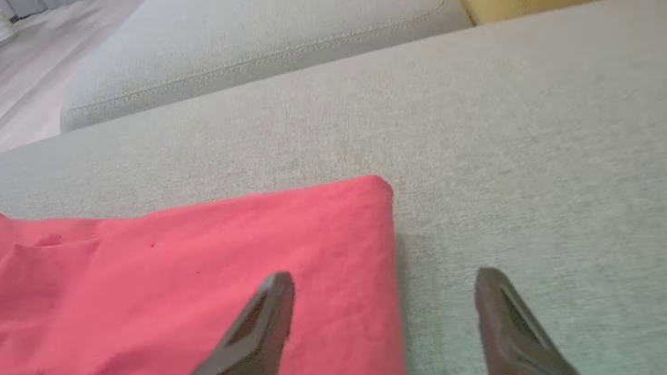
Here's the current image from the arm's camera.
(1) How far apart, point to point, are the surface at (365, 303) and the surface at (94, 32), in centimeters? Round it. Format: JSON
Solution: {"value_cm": 289}
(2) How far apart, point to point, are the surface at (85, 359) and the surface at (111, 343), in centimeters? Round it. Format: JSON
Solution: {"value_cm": 1}
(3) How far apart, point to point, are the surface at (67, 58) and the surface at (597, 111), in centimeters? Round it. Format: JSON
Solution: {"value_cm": 259}
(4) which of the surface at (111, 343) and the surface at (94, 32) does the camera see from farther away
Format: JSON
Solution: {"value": "surface at (94, 32)"}
